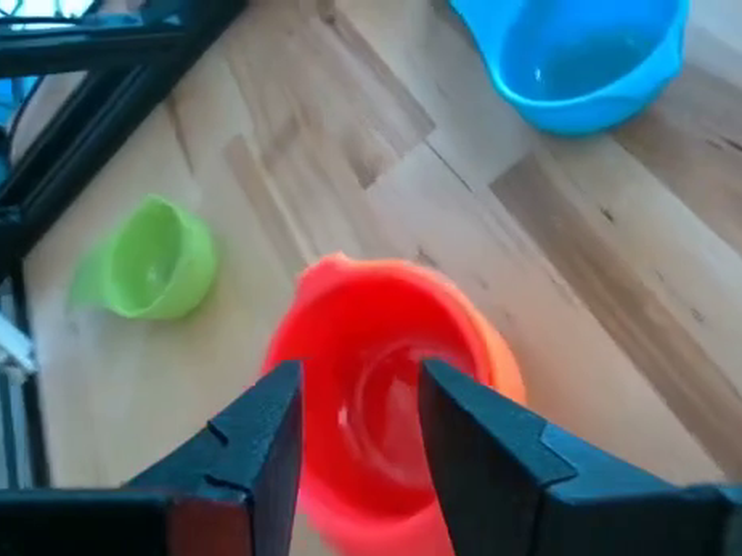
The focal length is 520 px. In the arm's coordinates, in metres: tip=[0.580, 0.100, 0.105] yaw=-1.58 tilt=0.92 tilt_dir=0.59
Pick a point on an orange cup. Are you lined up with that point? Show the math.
Orange cup: pixel (498, 362)
Where the gripper would land, going straight down: (517, 423)
Error right in the picture ≈ 0.009 m, ignoring height (the point only appears left of the landing spot because of the viewpoint)
Error up in the picture ≈ 0.013 m
Picture right, in the arm's axes = (cos(yaw), sin(yaw)) = (cos(-1.58), sin(-1.58)) = (-0.009, -1.000)
Picture up, in the arm's axes = (-sin(yaw), cos(yaw)) = (1.000, -0.009)
Move = error right · picture right + error up · picture up = 0.009 · (-0.009, -1.000) + 0.013 · (1.000, -0.009) = (0.013, -0.009) m
Goal = tip + move = (0.580, 0.100) + (0.013, -0.009) = (0.593, 0.091) m
Length of the move = √(0.013² + (-0.009)²) = 0.016 m
Lined up (within 0.02 m)? 0.016 < 0.02, so yes
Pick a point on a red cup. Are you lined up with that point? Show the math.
Red cup: pixel (379, 400)
Where the gripper would land, going straight down: (517, 423)
Error right in the picture ≈ -0.041 m
Error up in the picture ≈ 0.009 m
Picture right, in the arm's axes = (cos(yaw), sin(yaw)) = (cos(-1.58), sin(-1.58)) = (-0.009, -1.000)
Picture up, in the arm's axes = (-sin(yaw), cos(yaw)) = (1.000, -0.009)
Move = error right · picture right + error up · picture up = -0.041 · (-0.009, -1.000) + 0.009 · (1.000, -0.009) = (0.009, 0.041) m
Goal = tip + move = (0.580, 0.100) + (0.009, 0.041) = (0.589, 0.141) m
Length of the move = √(0.009² + 0.041²) = 0.042 m
Lined up (within 0.02 m)? 0.042 ≥ 0.02, so no
